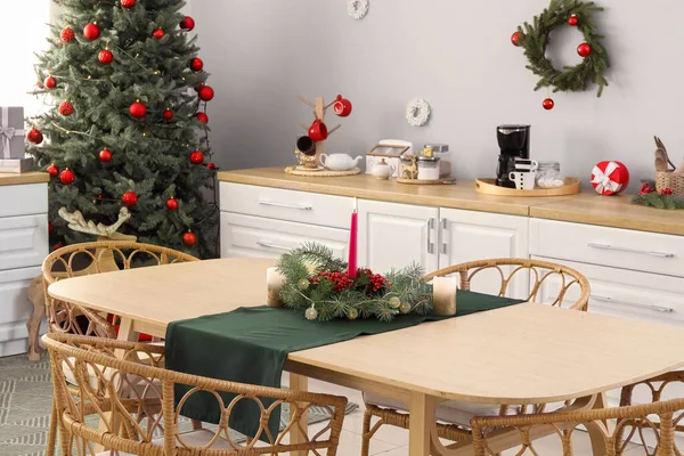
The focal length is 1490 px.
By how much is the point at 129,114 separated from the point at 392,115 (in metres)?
1.25

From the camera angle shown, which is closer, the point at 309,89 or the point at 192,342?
the point at 192,342

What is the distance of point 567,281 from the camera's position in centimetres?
539

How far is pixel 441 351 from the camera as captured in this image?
3.27m

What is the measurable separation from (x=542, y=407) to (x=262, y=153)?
185 inches

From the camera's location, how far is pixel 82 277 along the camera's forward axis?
173 inches

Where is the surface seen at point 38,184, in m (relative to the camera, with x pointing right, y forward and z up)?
(-1.37, 6.70, 0.20)

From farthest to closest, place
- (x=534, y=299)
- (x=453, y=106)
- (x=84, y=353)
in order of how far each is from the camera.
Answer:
(x=453, y=106)
(x=534, y=299)
(x=84, y=353)

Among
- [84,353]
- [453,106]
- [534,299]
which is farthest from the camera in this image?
[453,106]

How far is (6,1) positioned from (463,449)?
467 centimetres

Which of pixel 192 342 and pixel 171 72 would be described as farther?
pixel 171 72

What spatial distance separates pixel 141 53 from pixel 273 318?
3.50m

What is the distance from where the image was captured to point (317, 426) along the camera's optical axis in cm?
556

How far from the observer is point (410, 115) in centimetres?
697

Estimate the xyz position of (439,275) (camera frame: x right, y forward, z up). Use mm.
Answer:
(299, 4568, -145)

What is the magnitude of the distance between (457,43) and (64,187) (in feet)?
6.27

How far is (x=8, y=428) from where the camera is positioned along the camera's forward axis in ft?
17.8

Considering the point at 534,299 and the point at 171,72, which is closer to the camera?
the point at 534,299

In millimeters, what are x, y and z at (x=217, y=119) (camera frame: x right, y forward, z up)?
(-691, 8240, 603)

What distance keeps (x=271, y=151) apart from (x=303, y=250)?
4.11 metres

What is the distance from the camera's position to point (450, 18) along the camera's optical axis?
673cm

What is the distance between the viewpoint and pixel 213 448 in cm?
326

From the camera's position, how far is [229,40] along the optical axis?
8097mm
